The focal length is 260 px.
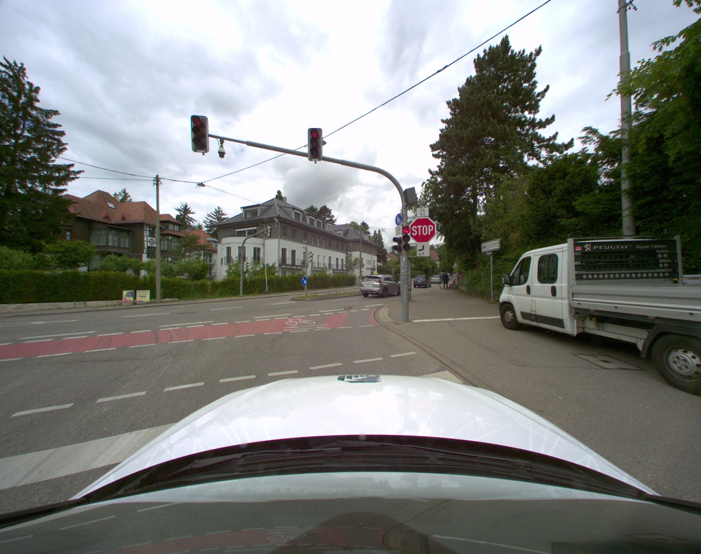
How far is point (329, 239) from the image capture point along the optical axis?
159ft

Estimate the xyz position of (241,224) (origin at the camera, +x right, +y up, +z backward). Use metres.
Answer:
(-16.64, 7.40, -38.33)

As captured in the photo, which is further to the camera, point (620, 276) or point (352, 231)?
point (352, 231)

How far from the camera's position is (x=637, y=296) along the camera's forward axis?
12.5ft

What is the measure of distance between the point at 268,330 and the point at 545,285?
7.12 metres

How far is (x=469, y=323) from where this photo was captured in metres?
8.30

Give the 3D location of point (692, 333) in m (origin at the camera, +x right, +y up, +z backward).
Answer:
(4.10, -0.69, -3.19)

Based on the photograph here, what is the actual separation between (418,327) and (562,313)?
380 centimetres

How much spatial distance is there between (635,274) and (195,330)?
10.7 m

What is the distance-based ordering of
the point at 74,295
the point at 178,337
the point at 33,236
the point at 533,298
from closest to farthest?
the point at 533,298
the point at 178,337
the point at 74,295
the point at 33,236

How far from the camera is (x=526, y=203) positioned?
980 centimetres

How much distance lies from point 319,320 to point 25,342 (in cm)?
762

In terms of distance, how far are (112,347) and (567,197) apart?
43.9 ft

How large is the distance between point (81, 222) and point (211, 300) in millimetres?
33190

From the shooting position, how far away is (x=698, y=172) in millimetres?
5416

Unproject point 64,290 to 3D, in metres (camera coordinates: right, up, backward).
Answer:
(-20.89, -1.03, -18.81)

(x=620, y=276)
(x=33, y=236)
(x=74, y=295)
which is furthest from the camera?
(x=33, y=236)

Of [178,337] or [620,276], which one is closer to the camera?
[620,276]

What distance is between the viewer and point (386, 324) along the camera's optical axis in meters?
8.46

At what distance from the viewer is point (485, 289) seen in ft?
49.7

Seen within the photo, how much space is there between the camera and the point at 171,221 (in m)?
45.8

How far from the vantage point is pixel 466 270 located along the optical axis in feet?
62.3
